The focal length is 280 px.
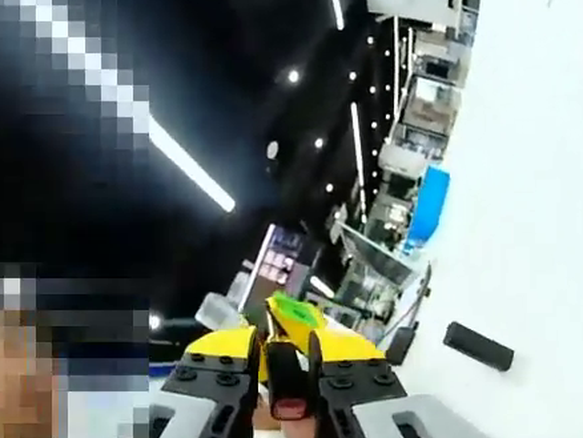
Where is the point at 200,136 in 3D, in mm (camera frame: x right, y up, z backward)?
(-959, 852, -2742)

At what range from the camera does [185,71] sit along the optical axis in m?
2.248

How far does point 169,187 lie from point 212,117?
860mm

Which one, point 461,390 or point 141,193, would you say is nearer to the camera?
point 461,390

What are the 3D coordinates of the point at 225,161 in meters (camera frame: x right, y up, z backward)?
(-0.775, 0.664, -3.185)

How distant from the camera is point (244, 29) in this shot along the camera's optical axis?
8.342ft

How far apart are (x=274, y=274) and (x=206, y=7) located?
249.0 cm

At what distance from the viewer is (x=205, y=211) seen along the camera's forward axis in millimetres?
3202

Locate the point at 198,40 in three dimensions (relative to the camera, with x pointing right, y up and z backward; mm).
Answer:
(-895, 1690, -2187)

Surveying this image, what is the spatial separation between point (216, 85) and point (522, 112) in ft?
9.415

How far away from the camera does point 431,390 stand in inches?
12.78

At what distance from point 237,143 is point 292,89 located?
1.185 m

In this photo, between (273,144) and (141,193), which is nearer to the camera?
(141,193)

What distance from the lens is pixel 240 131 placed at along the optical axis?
125.23 inches

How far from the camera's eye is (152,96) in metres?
2.094

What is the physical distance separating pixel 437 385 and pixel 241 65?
3.230m

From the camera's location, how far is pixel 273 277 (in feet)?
5.677

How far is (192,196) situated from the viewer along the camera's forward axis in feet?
9.711

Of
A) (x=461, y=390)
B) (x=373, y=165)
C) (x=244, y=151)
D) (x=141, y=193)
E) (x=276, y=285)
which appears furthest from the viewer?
(x=373, y=165)

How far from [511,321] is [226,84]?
310.2cm

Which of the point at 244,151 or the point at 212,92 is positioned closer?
the point at 212,92

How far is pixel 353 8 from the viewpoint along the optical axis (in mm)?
3961

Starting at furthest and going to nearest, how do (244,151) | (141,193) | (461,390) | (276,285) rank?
(244,151) > (141,193) > (276,285) > (461,390)
